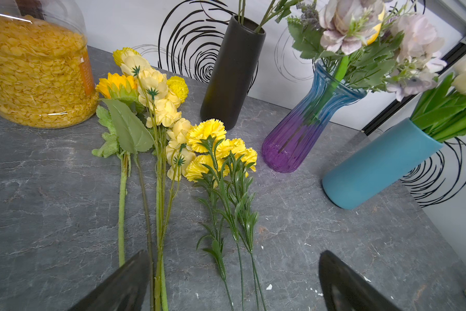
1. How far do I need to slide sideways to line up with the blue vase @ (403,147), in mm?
307 mm right
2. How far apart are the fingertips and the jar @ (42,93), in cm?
34.4 cm
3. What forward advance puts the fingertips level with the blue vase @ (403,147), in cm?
22.8 cm
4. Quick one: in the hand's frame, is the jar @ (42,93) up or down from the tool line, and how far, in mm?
52 mm up
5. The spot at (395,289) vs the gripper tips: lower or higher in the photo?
lower
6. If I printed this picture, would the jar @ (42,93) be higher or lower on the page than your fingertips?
higher
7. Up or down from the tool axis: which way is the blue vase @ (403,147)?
down
